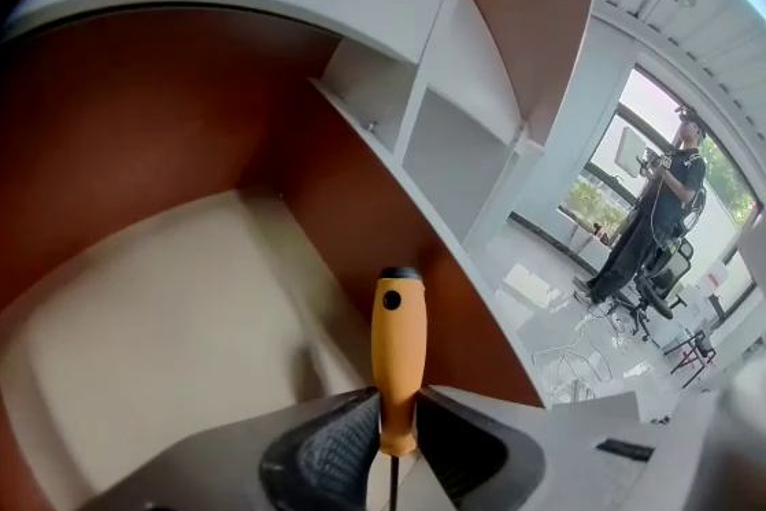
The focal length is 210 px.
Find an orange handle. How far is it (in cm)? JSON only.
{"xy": [400, 310], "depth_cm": 10.3}
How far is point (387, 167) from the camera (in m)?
0.102
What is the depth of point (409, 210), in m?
0.107
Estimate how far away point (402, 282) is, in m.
0.105
